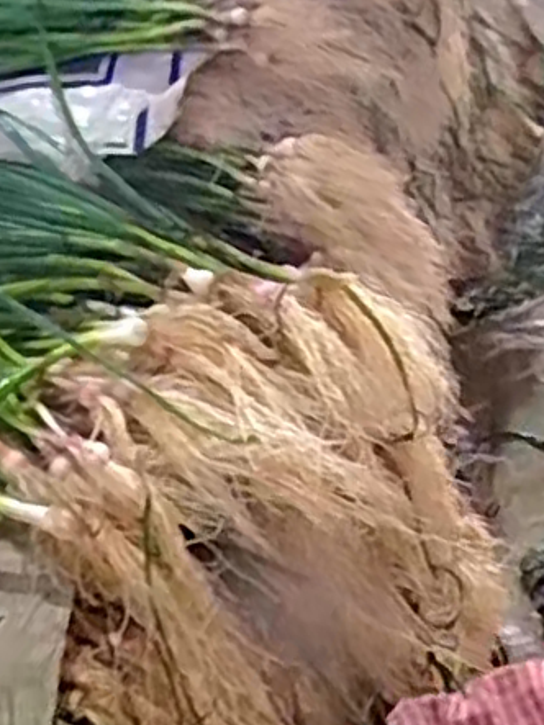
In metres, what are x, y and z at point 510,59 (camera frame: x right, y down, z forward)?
(0.396, -0.504, 1.631)

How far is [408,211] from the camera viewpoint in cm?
90.0

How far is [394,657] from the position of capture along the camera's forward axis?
606 mm

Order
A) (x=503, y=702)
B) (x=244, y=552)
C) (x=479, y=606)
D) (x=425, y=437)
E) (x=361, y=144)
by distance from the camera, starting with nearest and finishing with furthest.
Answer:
(x=503, y=702)
(x=244, y=552)
(x=425, y=437)
(x=479, y=606)
(x=361, y=144)

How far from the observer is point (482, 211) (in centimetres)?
149.6

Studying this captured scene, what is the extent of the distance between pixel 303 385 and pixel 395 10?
1.435 ft

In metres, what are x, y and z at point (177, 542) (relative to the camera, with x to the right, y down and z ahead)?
(-0.050, 0.095, 0.528)

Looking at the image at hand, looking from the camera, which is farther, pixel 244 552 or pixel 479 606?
pixel 479 606

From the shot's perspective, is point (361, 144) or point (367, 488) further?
point (361, 144)

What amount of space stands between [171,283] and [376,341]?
0.14 m

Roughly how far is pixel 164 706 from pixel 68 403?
170mm

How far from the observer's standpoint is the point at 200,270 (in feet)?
2.18

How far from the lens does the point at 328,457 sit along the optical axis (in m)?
0.58

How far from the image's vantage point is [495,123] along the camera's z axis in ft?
5.26

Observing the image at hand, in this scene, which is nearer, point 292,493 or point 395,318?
point 292,493

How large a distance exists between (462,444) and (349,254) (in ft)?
1.27

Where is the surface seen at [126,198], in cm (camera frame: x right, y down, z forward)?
(-11.8, -13.3, 79.2)

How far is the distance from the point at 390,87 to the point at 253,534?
1.579 feet

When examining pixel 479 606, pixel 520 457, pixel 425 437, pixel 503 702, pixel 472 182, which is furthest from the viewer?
pixel 472 182

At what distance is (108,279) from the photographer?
64.5cm

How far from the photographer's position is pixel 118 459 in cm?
53.2

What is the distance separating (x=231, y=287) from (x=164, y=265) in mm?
51

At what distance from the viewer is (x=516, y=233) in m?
1.59
